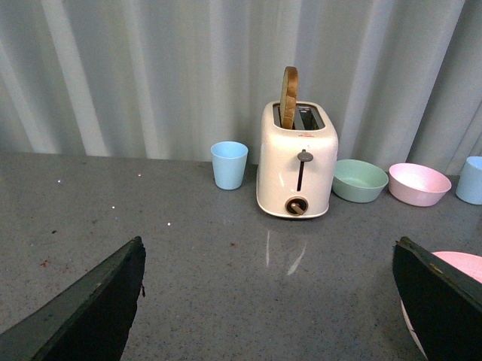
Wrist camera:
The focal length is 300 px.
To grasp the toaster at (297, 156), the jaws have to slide right.
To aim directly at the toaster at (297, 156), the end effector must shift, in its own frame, down.
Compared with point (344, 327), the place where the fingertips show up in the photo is higher.
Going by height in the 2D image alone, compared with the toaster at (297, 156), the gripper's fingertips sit lower.
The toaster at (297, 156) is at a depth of 48.1cm.
